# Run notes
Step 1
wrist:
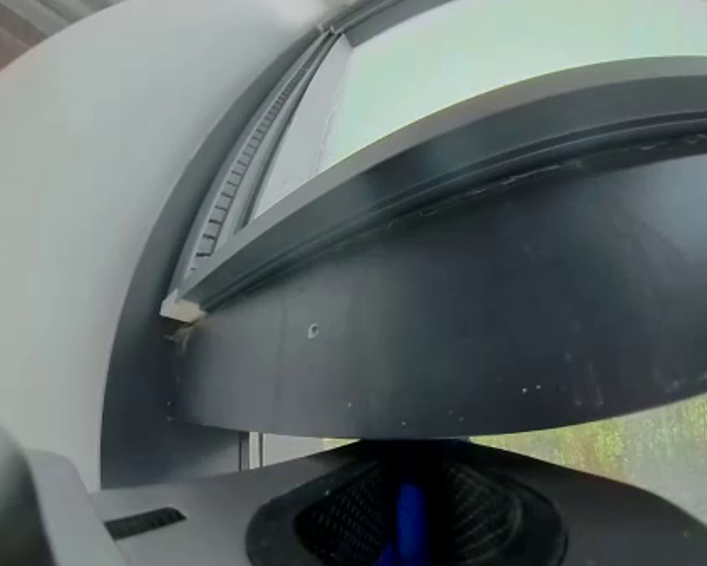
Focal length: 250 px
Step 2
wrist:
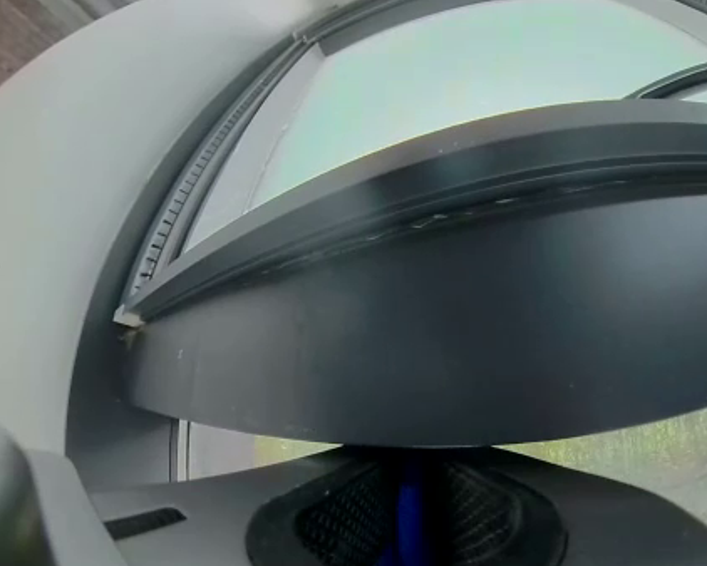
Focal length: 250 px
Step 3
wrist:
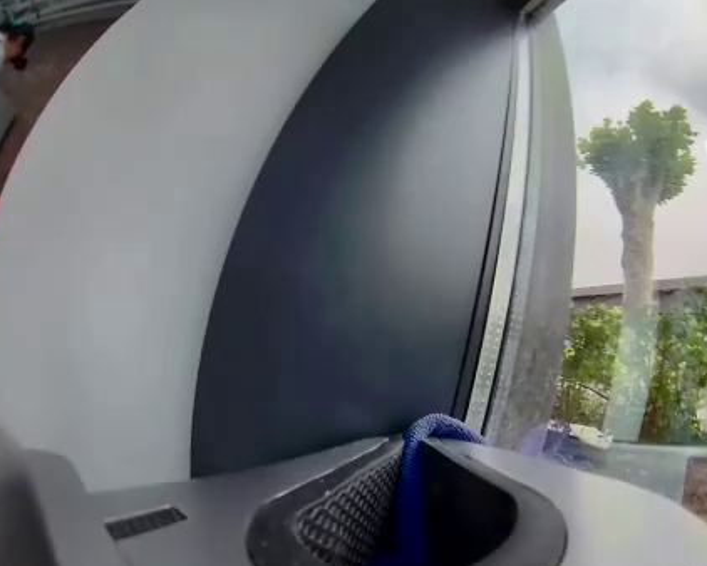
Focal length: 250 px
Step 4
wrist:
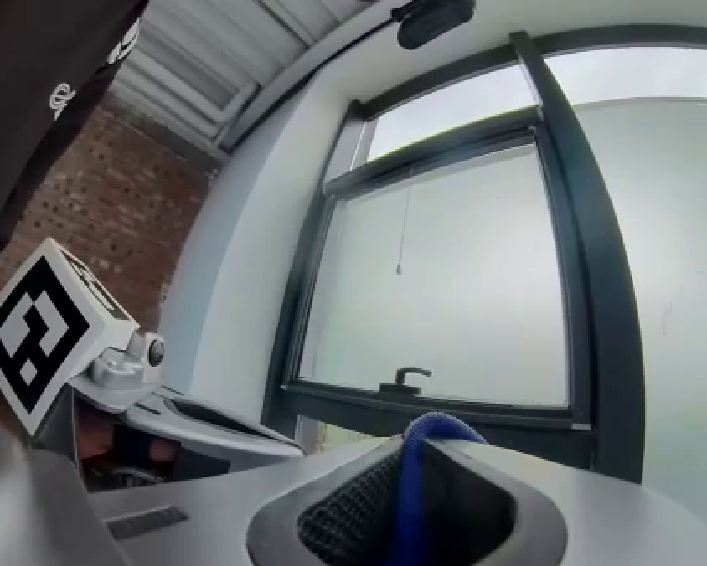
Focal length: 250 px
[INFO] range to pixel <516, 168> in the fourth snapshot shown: 0.647m
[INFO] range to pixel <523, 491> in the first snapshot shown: 0.044m
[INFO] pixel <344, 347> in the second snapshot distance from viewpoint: 0.097m
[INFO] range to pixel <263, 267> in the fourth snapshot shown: 0.899m
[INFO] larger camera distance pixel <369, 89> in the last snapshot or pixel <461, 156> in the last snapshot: pixel <369, 89> in the last snapshot
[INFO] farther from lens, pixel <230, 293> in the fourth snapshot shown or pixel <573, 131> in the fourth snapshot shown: pixel <230, 293> in the fourth snapshot shown
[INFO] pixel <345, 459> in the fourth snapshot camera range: 0.077m
